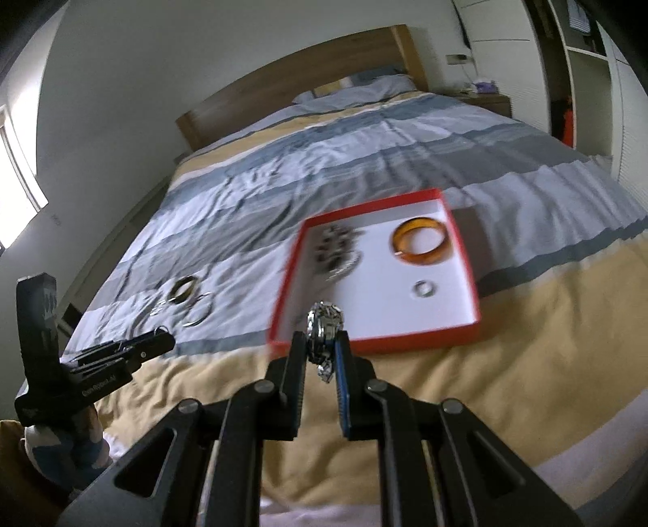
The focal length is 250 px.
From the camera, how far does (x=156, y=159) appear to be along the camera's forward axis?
173.5 cm

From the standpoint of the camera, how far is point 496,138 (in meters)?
0.401

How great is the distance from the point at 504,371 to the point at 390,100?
1.381 meters

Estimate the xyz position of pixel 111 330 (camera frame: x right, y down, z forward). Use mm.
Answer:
(-545, 151, 464)

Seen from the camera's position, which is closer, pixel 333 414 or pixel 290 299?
pixel 333 414

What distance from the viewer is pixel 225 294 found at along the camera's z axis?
0.381 m

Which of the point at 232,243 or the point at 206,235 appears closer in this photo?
the point at 232,243

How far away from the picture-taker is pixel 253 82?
1327 millimetres

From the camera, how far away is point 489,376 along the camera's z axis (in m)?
0.163

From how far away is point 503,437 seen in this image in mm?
122

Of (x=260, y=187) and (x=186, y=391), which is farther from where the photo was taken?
(x=260, y=187)

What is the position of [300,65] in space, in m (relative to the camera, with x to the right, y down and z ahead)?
(-0.135, -1.398, 1.239)

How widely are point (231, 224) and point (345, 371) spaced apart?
54.4 centimetres

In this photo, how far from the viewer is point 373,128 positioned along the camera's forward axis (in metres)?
0.731

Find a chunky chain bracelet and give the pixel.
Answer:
(324, 328)

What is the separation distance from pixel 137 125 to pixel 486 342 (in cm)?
258.8

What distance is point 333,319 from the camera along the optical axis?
12.2cm

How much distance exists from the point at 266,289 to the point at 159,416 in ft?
0.800
